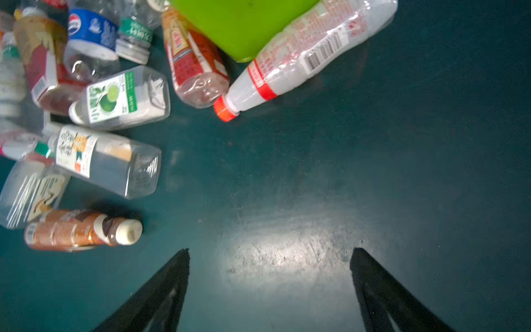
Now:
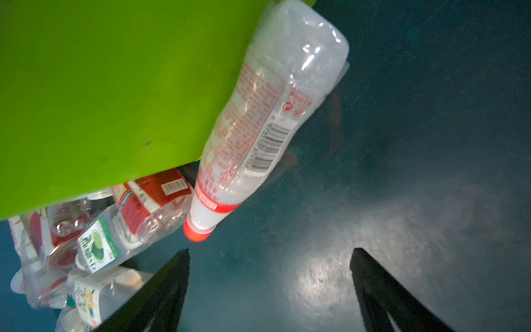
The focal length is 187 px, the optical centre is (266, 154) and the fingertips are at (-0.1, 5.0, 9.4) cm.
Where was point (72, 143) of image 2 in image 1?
out of view
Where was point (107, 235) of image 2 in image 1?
[129, 89]
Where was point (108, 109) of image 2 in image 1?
out of view
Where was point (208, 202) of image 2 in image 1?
[258, 79]
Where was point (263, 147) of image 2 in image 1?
[322, 48]
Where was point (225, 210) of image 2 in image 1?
[265, 95]
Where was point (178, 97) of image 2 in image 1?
out of view
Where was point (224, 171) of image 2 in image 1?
[288, 54]
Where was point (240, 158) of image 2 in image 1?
[305, 48]
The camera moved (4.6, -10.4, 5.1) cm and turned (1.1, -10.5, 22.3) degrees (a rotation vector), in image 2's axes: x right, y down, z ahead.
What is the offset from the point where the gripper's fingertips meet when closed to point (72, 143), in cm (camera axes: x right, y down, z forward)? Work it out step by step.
In image 1: out of view, so can't triangulate
Estimated depth ≈ 8.3 cm
Right of the camera = (x − centre x) × depth / focal length = (72 − 266) × 8.3 / 187 = -8.6 cm
Down from the camera = (y − centre y) × depth / focal length = (143 − 154) × 8.3 / 187 = -0.5 cm
From the fingertips = (right, down, depth) − fingertips = (-8.6, -0.5, 8.3) − (-0.1, 5.0, 9.4) = (-8.5, -5.5, -1.1) cm
Would the fingertips close on that exact spot? no
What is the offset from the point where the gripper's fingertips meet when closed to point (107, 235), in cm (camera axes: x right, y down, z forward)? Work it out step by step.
In image 1: (129, 89)
Lens distortion: small, but non-square pixels can throw off triangulation
Estimated depth ≈ 23.0 cm
Right of the camera ≈ -19.7 cm
Down from the camera ≈ 9.4 cm
From the fingertips = (right, down, depth) − fingertips = (-19.7, 9.4, 23.0) − (-0.1, 5.0, 9.4) = (-19.6, 4.4, 13.6) cm
Would the fingertips close on that exact spot? no
